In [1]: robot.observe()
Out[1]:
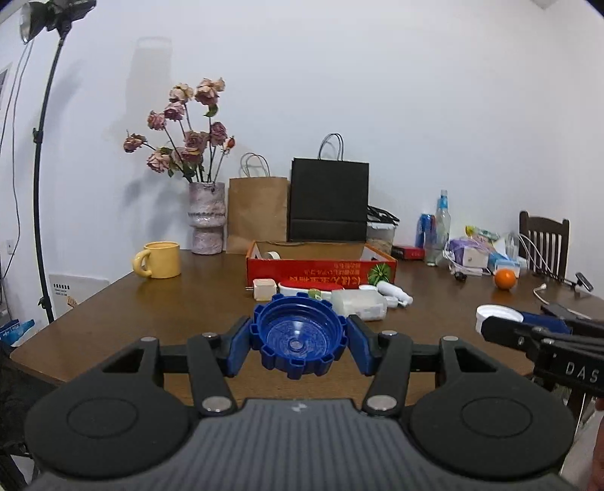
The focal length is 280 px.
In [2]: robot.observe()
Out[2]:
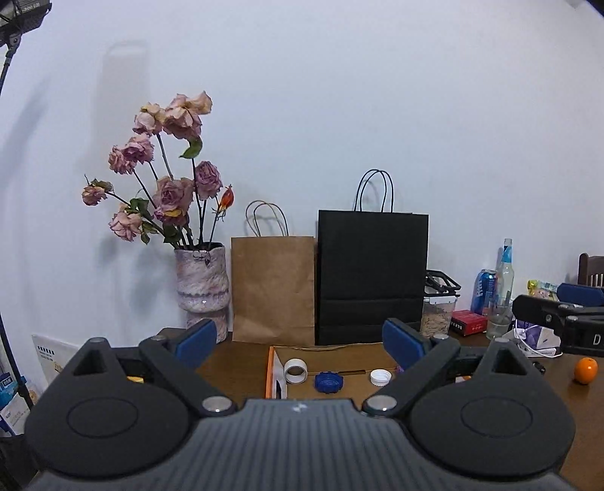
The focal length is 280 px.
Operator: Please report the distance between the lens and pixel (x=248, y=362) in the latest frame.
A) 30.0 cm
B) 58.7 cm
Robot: B)
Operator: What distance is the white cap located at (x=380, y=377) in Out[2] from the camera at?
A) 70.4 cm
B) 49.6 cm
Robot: B)
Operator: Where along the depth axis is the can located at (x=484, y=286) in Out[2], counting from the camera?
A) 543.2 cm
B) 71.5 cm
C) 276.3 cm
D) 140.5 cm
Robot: B)
